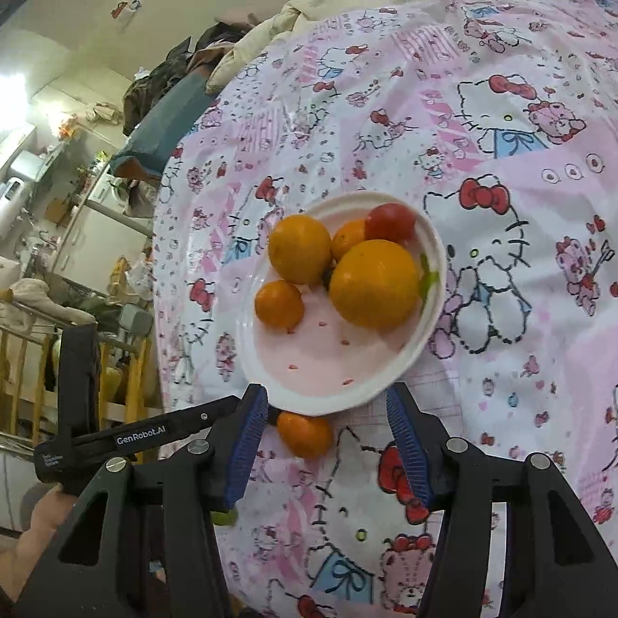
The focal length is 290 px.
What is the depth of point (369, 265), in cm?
18.3
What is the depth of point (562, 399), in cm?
12.3
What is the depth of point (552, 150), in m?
0.150
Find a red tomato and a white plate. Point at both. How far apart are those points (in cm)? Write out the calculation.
Red tomato: at (390, 221), depth ≈ 20.0 cm
White plate: at (337, 394), depth ≈ 19.7 cm
Difference in the image plane ≈ 12.8 cm
Depth difference = 20.0 - 19.7 = 0.3 cm
Total distance = sqrt(difference in the image plane^2 + depth difference^2) = sqrt(12.8^2 + 0.3^2) = 12.8 cm
